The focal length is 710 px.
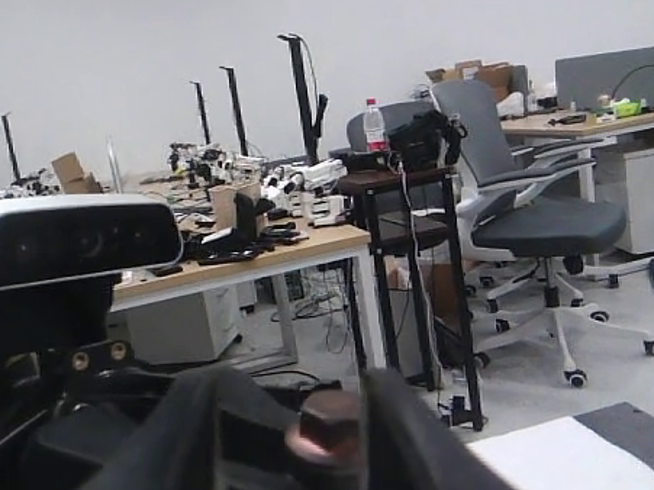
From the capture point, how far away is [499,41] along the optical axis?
447.9 cm

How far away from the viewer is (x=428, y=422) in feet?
0.325

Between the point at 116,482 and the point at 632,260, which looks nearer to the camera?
the point at 116,482

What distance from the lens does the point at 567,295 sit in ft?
9.323

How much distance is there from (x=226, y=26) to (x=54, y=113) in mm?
1100

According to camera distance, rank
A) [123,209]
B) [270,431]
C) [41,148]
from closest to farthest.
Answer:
1. [270,431]
2. [123,209]
3. [41,148]

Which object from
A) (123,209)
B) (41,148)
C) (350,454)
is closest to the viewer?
(350,454)

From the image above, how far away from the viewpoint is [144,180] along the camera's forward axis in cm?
388.6

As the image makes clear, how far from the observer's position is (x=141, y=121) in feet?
13.319

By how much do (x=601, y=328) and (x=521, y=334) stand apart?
0.279 m

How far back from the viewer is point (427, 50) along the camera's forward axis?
14.406 feet

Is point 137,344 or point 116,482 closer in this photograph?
point 116,482

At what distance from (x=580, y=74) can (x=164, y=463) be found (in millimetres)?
3759

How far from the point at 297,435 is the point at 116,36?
4138 mm

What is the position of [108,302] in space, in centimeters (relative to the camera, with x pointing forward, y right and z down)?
(23.6, -7.3, 1.9)

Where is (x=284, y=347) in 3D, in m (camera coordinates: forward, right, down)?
(3.063, -0.182, 0.440)

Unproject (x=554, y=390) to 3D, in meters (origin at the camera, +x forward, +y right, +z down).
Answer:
(2.369, 0.734, 0.471)

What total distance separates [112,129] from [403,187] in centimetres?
249.8

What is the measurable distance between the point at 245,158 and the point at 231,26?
1.382 metres

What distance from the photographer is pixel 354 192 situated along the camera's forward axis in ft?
6.684

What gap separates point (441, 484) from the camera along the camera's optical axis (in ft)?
0.274

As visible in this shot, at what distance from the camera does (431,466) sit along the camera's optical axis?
0.288 ft

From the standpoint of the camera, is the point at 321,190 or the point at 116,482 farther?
the point at 321,190
